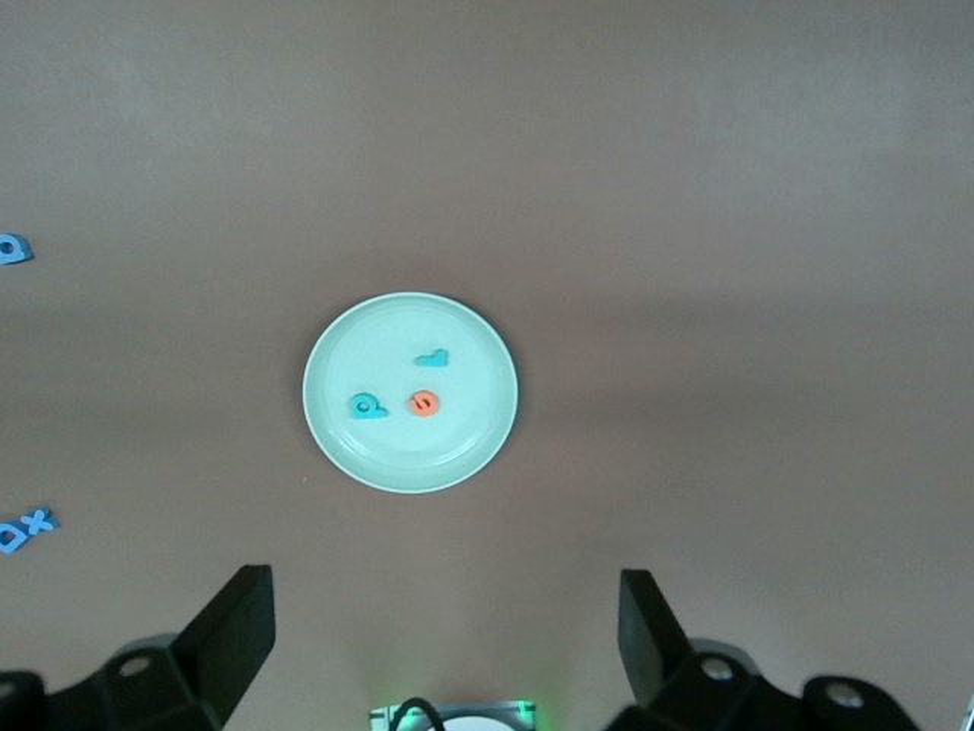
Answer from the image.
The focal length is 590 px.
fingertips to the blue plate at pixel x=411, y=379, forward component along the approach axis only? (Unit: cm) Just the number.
40.3
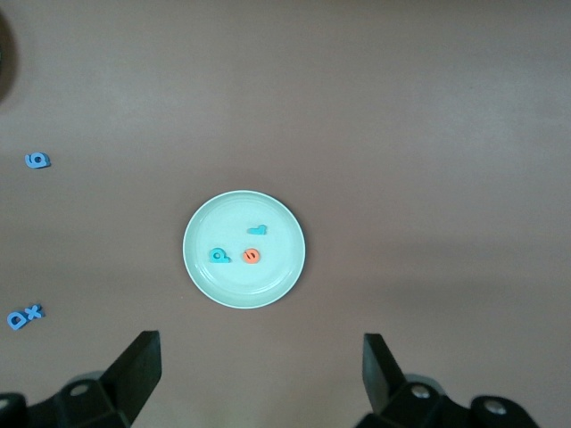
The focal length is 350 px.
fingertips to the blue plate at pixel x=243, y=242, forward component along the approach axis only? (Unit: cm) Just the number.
41.3
